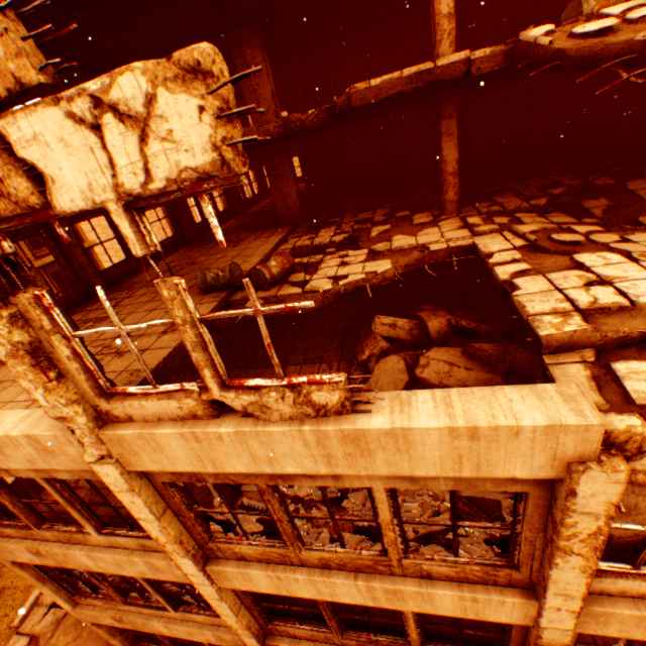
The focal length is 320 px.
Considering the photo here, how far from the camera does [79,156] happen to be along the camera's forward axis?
220 cm

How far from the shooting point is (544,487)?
118 inches

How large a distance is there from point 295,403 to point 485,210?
7.70 meters

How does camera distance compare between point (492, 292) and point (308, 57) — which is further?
point (308, 57)

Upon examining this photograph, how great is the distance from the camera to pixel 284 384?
9.84 ft

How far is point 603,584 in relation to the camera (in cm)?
364

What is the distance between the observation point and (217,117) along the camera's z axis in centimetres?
195

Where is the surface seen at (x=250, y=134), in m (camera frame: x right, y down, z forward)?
(-1.71, -4.47, 7.67)

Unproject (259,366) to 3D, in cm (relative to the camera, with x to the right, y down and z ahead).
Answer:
(-189, 132, 969)

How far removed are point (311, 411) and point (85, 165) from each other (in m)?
2.57

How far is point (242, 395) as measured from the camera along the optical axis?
3100mm

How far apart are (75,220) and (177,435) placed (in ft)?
28.0

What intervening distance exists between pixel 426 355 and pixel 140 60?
11849 mm

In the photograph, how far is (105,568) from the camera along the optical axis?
233 inches

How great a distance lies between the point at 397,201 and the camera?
11.3 m

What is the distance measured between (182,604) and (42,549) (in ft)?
9.84

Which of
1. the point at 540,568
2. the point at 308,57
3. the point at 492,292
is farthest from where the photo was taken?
the point at 308,57

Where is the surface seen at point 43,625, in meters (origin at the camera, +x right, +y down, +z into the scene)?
(-9.30, 10.08, 10.77)

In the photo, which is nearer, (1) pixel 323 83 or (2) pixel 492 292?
(2) pixel 492 292

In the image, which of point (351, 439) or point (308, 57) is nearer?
point (351, 439)

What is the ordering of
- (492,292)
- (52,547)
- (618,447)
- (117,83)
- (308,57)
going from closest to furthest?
1. (117,83)
2. (618,447)
3. (52,547)
4. (492,292)
5. (308,57)

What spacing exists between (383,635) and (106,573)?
5.83 m

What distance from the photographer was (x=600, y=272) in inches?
175
